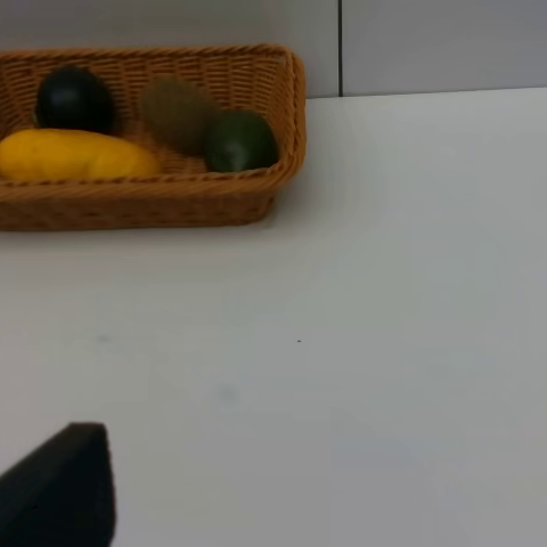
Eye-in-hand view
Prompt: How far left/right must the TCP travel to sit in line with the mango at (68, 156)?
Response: Should be 18.7 cm left.

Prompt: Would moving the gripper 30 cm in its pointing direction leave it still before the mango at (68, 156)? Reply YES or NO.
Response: YES

